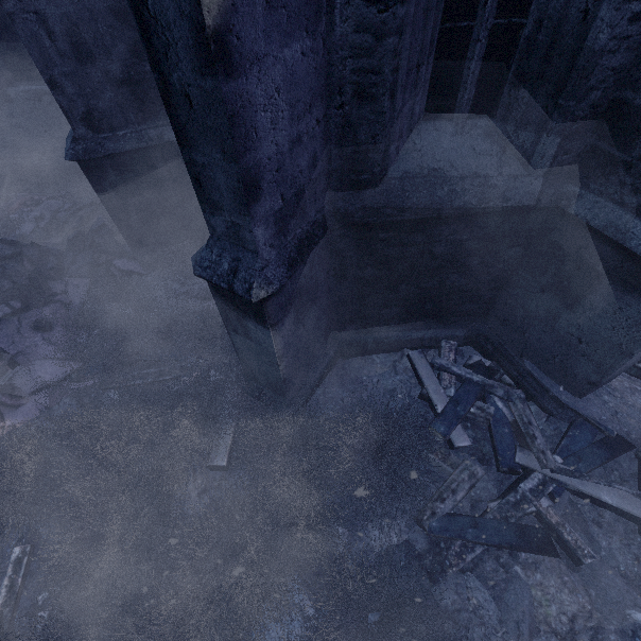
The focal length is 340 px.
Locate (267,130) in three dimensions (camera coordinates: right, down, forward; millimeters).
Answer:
(-322, -1160, 2081)

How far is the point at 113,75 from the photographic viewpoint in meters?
3.81

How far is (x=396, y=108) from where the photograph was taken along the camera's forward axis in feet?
8.73

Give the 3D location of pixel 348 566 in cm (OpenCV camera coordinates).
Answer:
(26, 231, 316)

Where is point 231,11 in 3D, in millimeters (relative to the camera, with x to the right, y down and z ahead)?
(-407, -1418, 1570)

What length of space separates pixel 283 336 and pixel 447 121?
96.5 inches

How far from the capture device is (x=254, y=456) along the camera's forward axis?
3.74m

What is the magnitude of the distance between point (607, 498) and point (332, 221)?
3948 mm

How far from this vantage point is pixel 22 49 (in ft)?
19.9

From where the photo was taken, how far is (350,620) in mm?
2955

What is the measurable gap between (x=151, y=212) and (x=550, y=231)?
5.06 meters

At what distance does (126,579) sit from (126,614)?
33cm

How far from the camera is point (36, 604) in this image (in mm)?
3205

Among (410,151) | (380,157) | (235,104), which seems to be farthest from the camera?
(410,151)

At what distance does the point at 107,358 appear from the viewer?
15.1 ft

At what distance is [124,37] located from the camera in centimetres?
363

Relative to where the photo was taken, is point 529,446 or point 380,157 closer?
point 380,157

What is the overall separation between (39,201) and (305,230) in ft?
27.1

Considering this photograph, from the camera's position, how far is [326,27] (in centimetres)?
218

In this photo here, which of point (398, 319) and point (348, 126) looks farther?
point (398, 319)

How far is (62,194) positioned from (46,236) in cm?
188

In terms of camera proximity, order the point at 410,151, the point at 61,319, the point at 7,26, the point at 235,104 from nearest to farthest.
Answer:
the point at 235,104, the point at 410,151, the point at 61,319, the point at 7,26

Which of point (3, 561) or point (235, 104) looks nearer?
point (235, 104)
